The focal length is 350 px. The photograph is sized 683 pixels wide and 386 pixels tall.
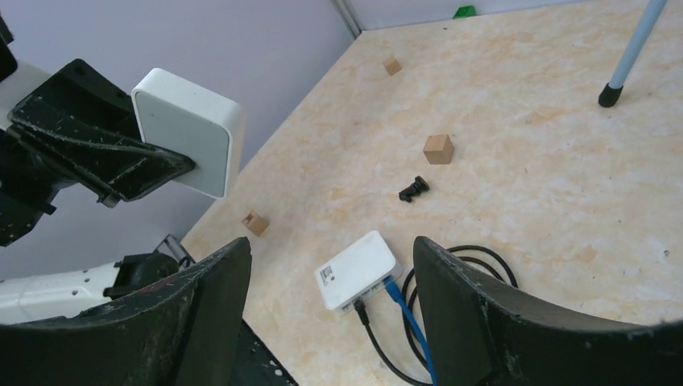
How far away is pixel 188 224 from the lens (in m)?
0.815

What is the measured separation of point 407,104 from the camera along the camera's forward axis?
62.5cm

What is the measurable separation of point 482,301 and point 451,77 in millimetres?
594

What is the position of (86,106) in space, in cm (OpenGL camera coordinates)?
(-20.5, 7.2, -27.7)

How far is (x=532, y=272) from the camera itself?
34.7cm

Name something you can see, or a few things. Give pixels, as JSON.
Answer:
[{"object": "blue cable", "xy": [416, 330]}]

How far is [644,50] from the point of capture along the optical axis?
1.429ft

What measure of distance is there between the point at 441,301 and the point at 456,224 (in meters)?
0.336

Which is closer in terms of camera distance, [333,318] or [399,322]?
[399,322]

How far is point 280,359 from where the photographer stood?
1.439 ft

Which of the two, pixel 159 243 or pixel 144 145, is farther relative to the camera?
pixel 159 243

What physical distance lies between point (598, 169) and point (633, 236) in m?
0.086

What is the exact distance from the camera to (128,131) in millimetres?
287

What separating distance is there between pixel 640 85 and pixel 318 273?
17.90 inches

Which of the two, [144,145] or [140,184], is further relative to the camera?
[140,184]

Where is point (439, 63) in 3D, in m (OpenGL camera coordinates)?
(0.183, 0.247, -0.652)

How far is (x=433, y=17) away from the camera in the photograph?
784mm

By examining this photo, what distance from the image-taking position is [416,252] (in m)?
0.144
